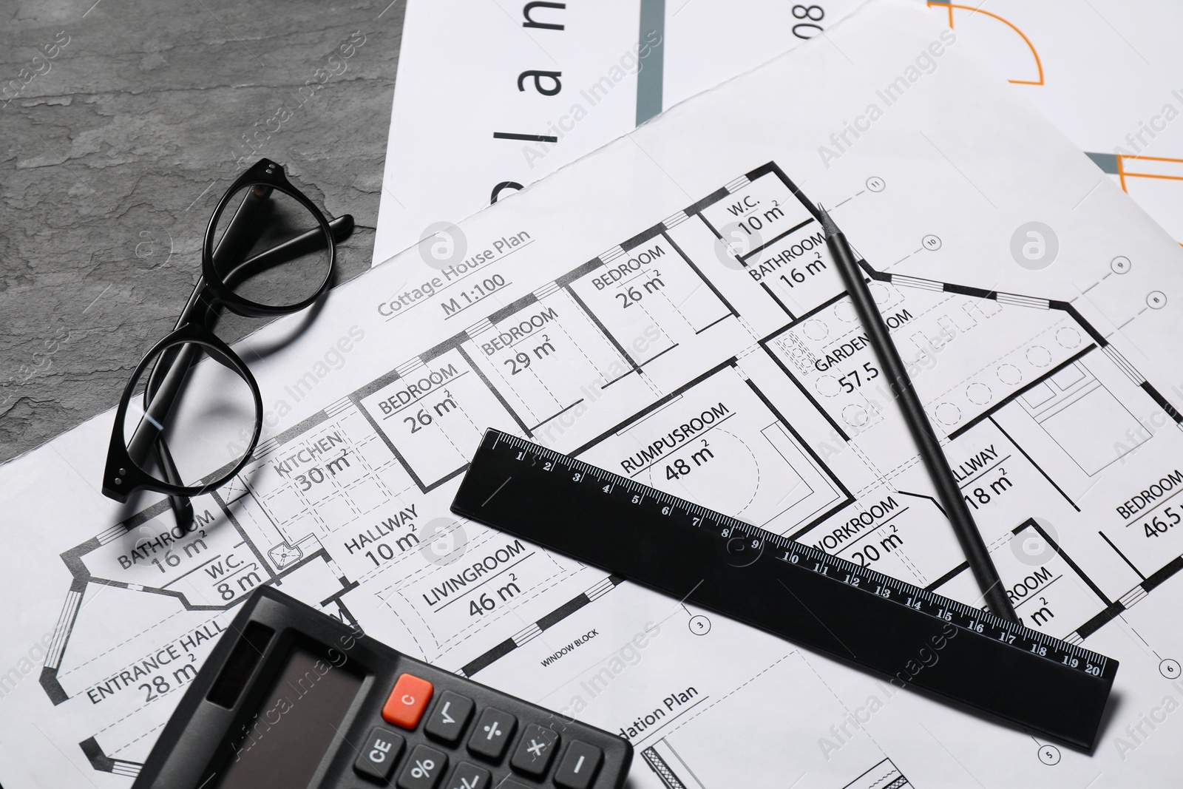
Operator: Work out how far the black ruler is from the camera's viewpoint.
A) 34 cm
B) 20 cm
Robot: A)
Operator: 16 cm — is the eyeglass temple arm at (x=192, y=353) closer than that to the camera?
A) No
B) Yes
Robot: A)
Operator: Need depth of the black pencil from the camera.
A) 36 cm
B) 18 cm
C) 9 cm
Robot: A)
